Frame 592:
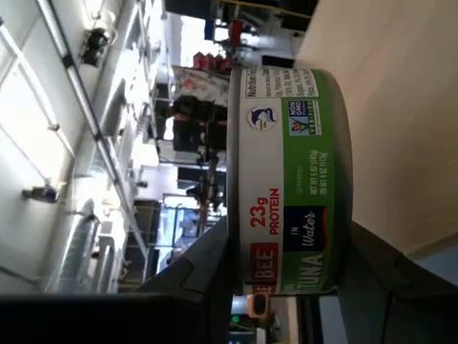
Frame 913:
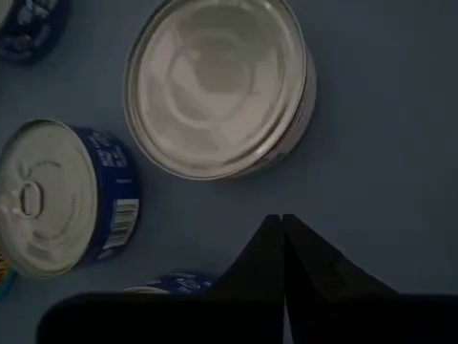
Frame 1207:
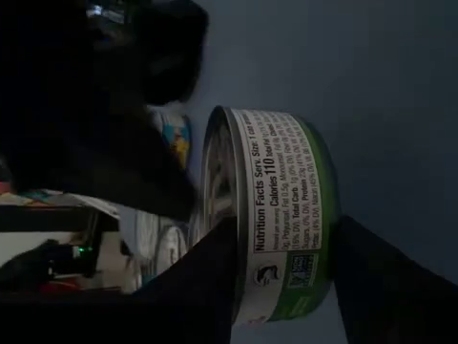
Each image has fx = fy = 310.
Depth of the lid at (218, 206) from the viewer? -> 0.14 m
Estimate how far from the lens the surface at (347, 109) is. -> 0.17 m
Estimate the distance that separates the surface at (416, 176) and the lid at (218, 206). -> 0.09 m
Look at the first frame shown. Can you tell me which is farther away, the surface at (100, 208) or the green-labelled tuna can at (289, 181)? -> The surface at (100, 208)
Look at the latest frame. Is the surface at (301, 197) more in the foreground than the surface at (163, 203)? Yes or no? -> Yes
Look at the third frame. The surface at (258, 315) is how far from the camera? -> 0.10 m
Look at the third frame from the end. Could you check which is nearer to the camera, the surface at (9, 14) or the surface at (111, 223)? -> The surface at (9, 14)
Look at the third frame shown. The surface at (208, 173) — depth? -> 0.15 m
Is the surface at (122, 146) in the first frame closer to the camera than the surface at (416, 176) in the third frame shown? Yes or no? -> No
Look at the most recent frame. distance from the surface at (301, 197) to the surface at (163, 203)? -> 0.06 m
